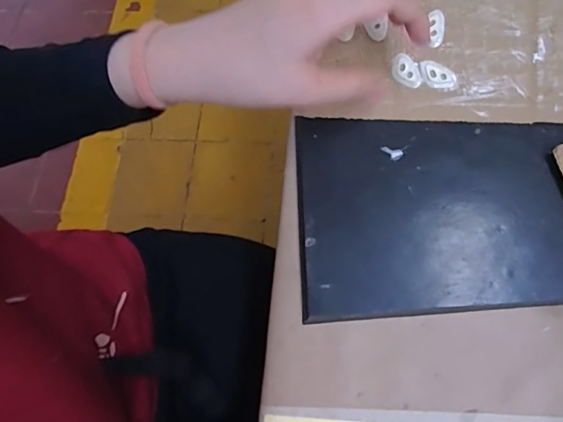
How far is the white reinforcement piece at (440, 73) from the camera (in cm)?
31.7
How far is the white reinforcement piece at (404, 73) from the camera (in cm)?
31.8
